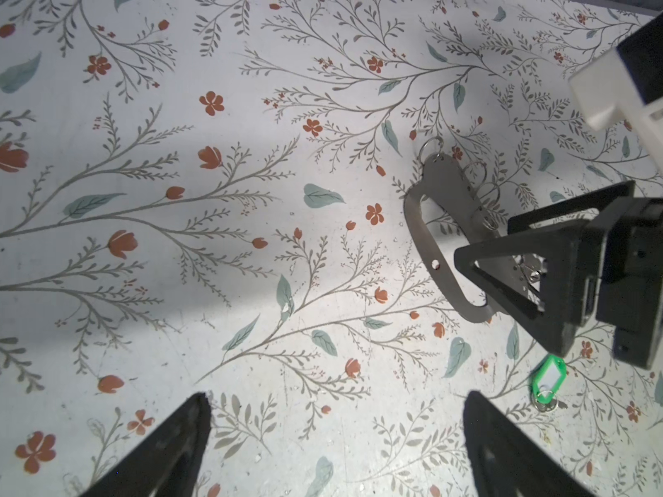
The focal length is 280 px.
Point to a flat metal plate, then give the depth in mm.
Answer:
(443, 201), 247 mm

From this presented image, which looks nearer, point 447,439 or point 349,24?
point 447,439

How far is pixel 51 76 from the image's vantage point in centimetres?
17.6

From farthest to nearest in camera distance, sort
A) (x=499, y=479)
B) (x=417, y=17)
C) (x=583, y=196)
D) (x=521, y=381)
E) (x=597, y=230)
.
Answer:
(x=417, y=17) → (x=521, y=381) → (x=583, y=196) → (x=597, y=230) → (x=499, y=479)

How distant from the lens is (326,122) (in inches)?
8.93

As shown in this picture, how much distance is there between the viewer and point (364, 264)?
0.703 feet

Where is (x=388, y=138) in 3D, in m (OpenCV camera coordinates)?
(0.049, -0.089, 0.242)

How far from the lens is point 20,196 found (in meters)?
0.161

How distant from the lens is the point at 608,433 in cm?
25.3

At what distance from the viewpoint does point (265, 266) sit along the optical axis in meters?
0.193

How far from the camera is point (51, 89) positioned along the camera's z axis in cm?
17.5

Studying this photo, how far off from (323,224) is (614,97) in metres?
0.170

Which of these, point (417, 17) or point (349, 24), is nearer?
point (349, 24)

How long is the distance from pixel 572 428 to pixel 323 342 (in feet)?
0.785

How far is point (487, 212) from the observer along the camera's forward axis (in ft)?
0.851

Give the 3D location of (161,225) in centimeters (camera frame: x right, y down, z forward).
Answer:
(-10.8, -1.4, 17.9)

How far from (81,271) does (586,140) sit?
1.611 feet

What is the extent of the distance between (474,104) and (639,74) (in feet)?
0.549
